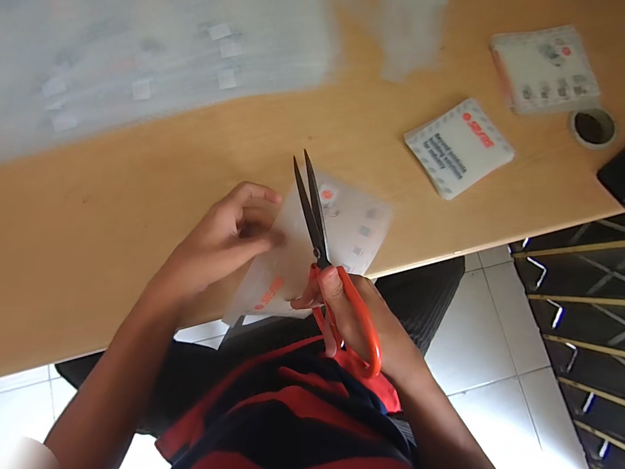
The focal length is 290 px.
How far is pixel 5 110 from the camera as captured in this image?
0.37 metres

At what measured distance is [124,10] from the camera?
0.39 metres

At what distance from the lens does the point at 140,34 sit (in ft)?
1.27

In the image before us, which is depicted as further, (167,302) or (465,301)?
(465,301)

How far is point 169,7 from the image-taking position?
39.7 cm

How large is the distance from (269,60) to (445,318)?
109.2cm

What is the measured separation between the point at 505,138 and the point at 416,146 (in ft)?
0.42

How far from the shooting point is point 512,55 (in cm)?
39.9

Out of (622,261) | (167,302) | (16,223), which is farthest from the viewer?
(622,261)

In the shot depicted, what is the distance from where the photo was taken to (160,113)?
379 millimetres

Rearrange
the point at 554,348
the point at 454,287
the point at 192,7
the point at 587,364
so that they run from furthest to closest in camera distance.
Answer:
1. the point at 554,348
2. the point at 587,364
3. the point at 454,287
4. the point at 192,7

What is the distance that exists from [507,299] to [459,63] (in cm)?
101.1

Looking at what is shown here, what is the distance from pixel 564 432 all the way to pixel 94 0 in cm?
172.4

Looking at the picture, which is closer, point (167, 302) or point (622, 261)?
point (167, 302)

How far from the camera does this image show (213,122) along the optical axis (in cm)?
37.9

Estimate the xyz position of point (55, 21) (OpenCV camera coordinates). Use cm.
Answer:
(-33.9, -28.0, 38.6)

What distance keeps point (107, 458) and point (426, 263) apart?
39.5cm

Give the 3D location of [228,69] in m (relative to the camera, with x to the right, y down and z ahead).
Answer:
(-0.112, -0.218, 0.388)

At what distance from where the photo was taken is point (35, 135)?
36.6 centimetres

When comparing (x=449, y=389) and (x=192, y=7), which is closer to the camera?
(x=192, y=7)

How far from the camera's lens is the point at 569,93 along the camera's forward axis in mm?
391

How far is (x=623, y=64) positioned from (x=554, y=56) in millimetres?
138

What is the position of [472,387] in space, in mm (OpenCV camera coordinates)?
(605, 580, 1108)
